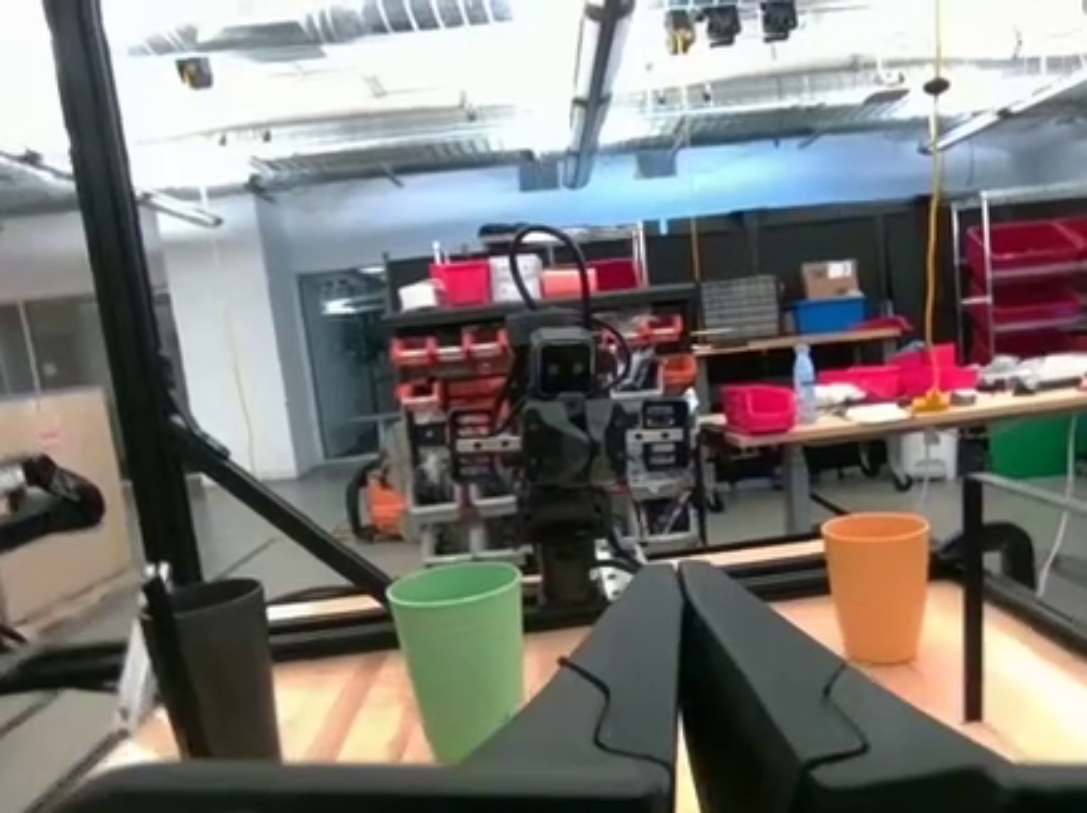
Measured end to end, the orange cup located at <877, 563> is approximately 11.6 centimeters.
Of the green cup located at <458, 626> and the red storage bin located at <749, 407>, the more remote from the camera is the red storage bin.
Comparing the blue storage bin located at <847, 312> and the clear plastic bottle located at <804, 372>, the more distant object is the blue storage bin.
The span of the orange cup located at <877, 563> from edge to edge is 6.7 centimeters.
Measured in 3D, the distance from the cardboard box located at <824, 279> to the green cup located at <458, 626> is 448.7 centimeters.
